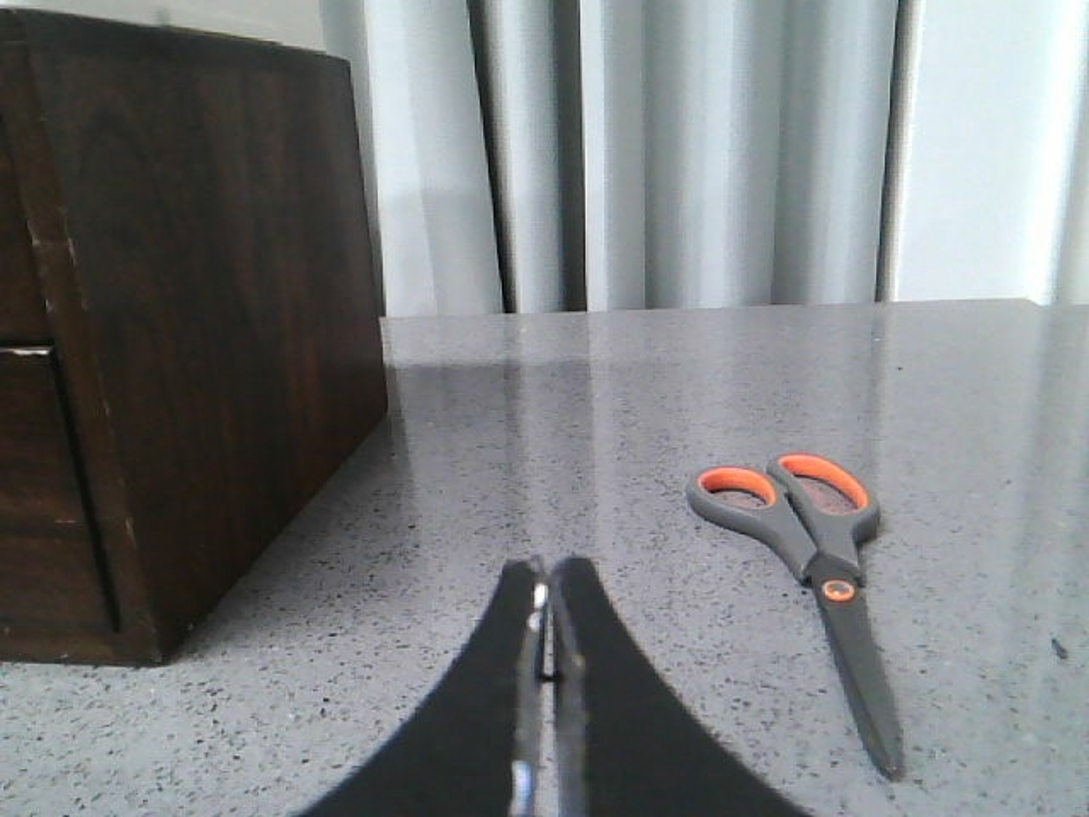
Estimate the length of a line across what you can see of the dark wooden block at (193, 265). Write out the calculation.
Actual span ≈ 21.1 cm
Edge pixels: (193, 34), (193, 623)
Span in the image = 623 - 34 = 589 px
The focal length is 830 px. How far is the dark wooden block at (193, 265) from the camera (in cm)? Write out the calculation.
Distance = focal length × actual span / span in the image = 830 × 21.1 / 589 = 29.7 cm
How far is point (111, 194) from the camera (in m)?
0.26
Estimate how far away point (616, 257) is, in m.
0.74
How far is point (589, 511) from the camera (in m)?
0.38
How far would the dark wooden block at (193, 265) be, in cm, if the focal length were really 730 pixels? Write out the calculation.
Distance = focal length × actual span / span in the image = 730 × 21.1 / 589 = 26.2 cm
